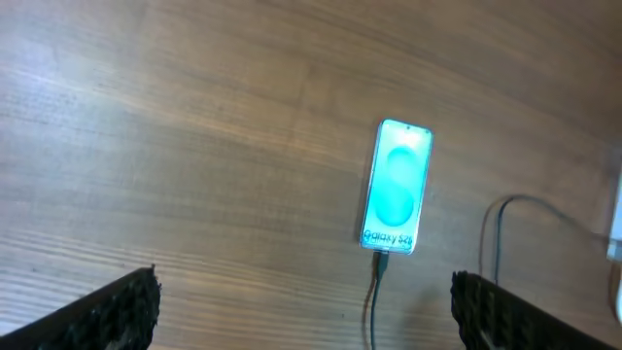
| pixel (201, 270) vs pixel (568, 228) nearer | pixel (201, 270) |
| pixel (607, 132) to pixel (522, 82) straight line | 0.186 m |
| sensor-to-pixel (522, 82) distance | 0.429 m |
